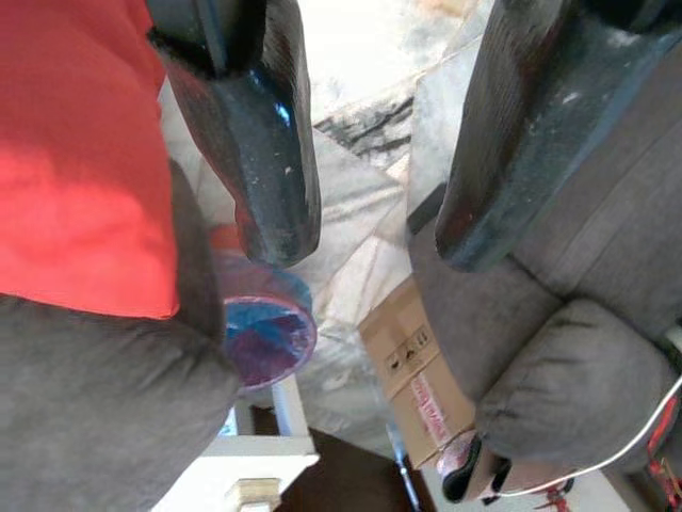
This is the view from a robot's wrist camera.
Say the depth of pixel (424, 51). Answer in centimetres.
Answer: 75.6
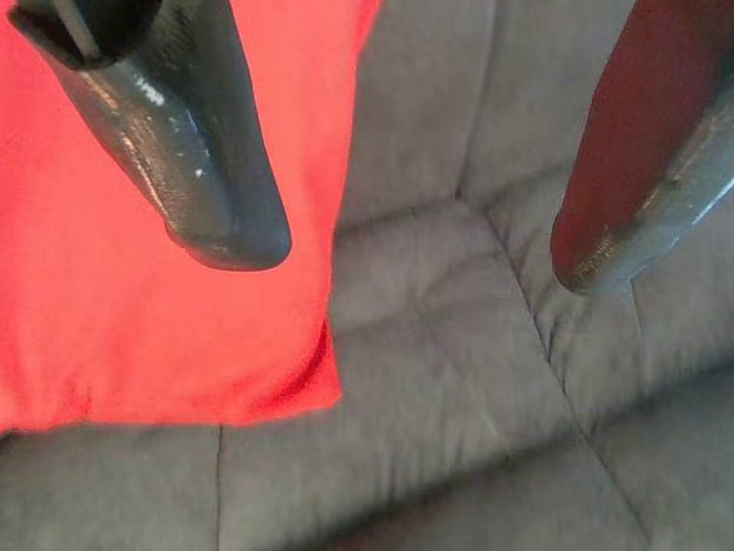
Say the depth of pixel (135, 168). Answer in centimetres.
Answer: 6.1
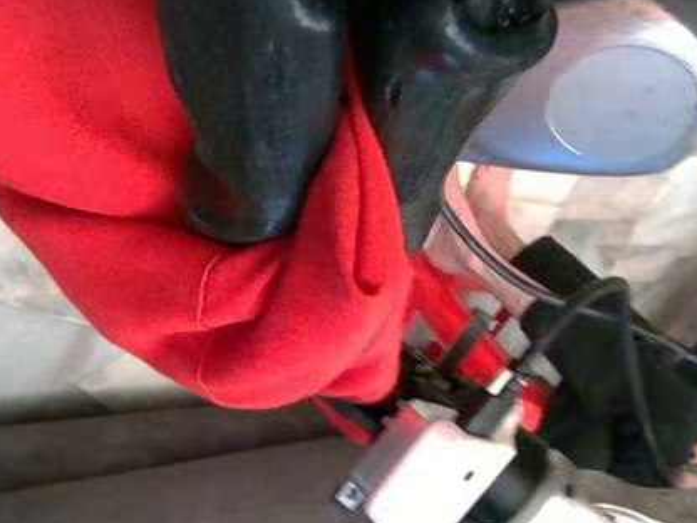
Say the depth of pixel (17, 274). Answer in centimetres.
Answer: 92.1
